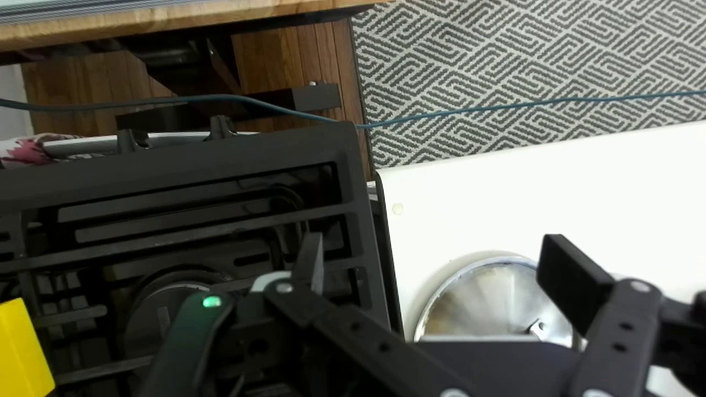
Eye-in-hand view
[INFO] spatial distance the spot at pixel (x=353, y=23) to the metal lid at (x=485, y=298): 1.2 m
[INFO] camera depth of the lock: no lock visible
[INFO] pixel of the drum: no drum in view
